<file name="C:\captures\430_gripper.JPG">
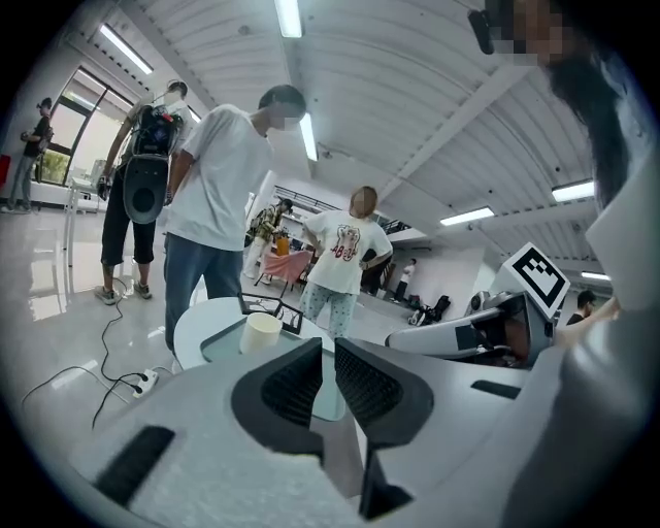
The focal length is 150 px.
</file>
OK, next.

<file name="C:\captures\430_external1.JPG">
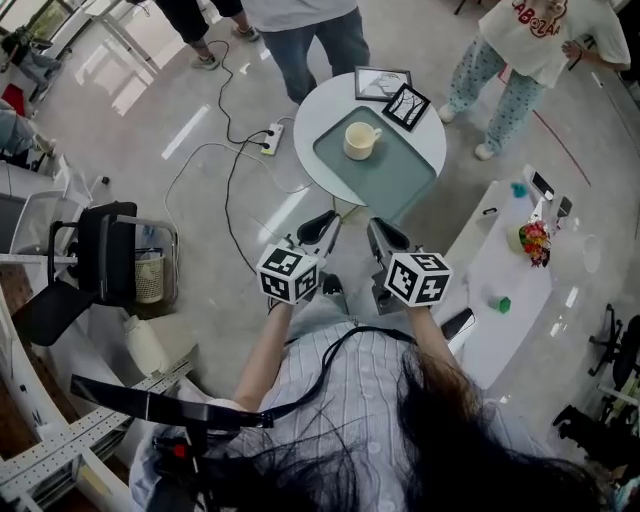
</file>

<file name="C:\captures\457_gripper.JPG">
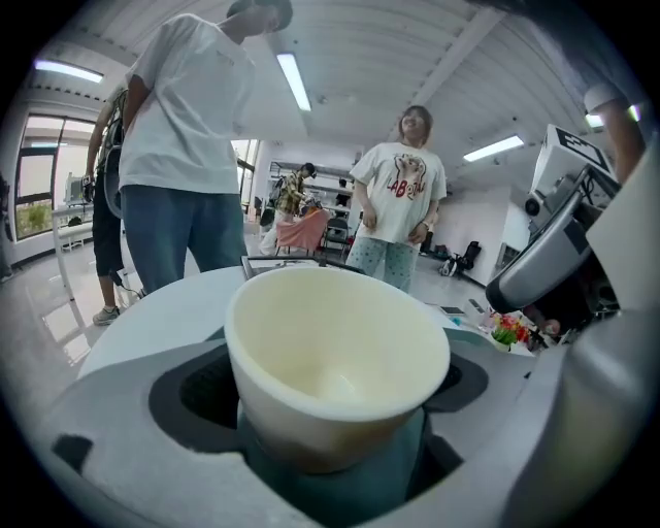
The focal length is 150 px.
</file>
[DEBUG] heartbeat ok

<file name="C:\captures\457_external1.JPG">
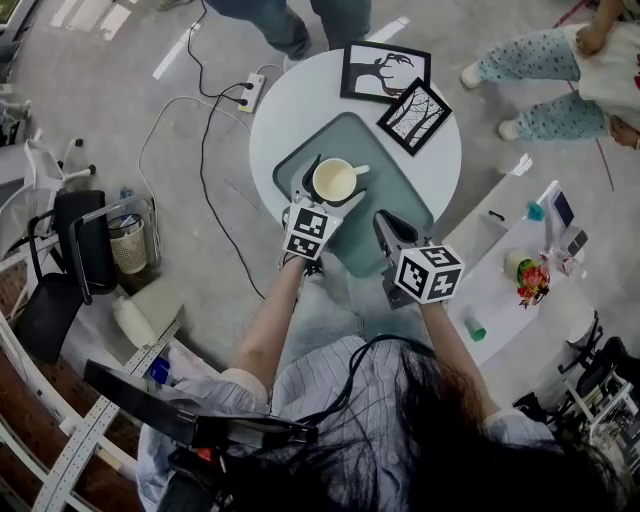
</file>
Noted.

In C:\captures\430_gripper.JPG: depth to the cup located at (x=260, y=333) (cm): 29
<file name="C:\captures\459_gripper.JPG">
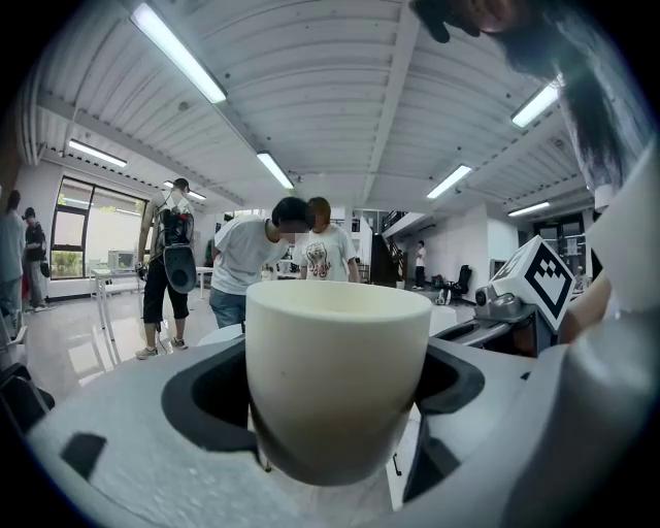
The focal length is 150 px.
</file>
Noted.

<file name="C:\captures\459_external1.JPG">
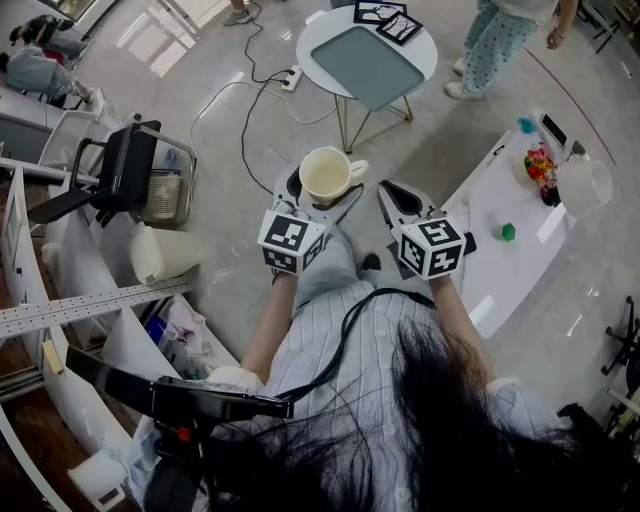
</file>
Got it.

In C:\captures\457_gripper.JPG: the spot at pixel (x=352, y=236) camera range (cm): 322
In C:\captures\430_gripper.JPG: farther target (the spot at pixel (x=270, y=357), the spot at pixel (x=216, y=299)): spot at pixel (x=216, y=299)
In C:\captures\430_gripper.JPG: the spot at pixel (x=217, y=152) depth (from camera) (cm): 42
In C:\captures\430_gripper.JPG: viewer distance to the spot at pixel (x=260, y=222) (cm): 245
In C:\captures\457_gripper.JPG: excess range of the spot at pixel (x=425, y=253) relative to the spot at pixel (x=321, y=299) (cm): 409
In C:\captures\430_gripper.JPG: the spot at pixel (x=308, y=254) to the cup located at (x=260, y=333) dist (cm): 218
